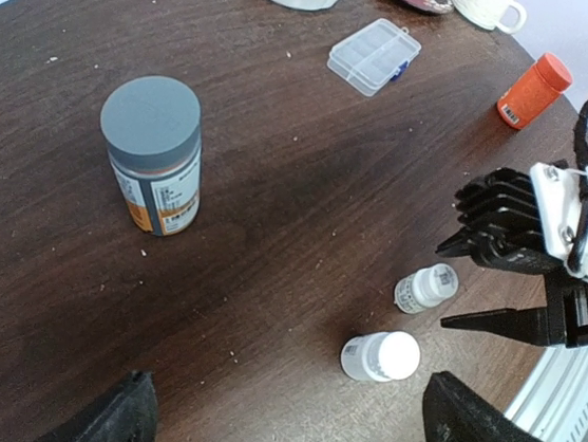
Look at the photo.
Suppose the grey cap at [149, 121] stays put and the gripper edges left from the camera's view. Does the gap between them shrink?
yes
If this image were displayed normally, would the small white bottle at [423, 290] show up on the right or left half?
right
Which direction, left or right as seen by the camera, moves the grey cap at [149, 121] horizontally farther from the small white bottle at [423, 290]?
left
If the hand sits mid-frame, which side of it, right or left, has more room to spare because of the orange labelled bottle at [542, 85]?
left
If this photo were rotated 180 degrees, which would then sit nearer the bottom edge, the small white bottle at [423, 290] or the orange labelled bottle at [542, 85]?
the orange labelled bottle
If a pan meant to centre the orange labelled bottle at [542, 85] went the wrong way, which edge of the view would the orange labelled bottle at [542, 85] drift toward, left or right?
right
